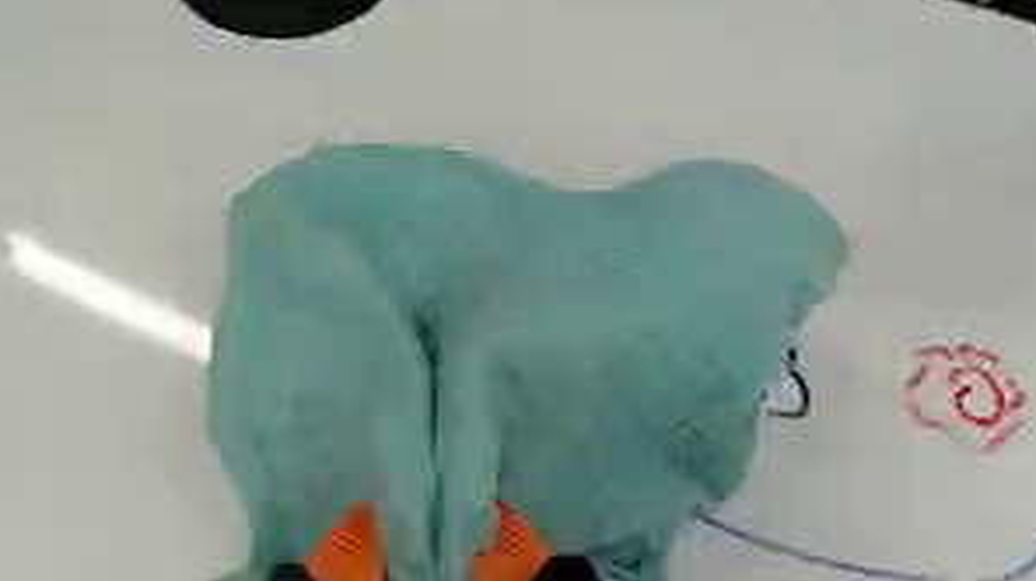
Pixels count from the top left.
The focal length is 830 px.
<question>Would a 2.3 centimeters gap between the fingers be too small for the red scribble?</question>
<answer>Yes.</answer>
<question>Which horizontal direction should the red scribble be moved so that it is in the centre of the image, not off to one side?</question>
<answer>Left.</answer>
